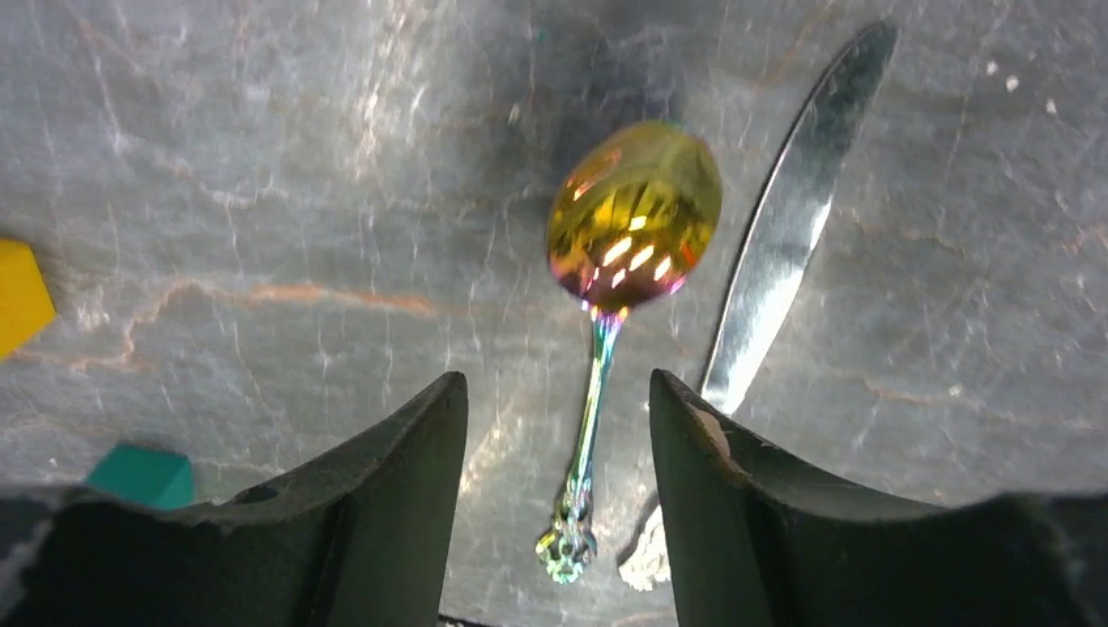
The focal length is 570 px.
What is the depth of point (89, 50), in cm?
13.0
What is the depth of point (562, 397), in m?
0.19
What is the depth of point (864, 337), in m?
0.18
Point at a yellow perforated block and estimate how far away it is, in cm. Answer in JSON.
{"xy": [25, 299], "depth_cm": 15.9}
